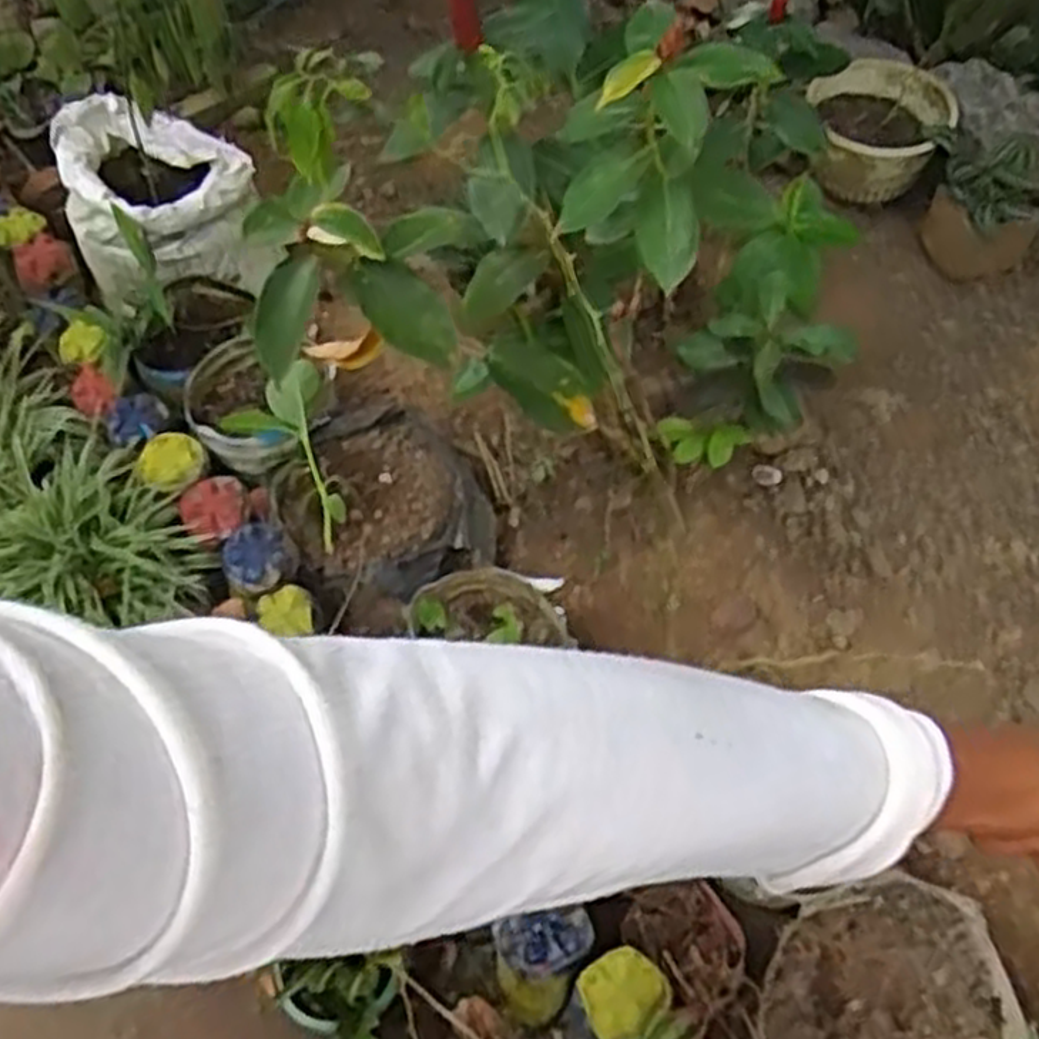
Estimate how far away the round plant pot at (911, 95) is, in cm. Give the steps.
Opposite edges: (806, 100), (957, 101)
Physical span ≈ 25.6 cm
Apparent span = √((957 - 806)² + (101 - 100)²) = 151 px
Focal length ≈ 1050 px
Depth = focal length · physical span / apparent span = 1050 · 25.6 / 151 = 178.0 cm
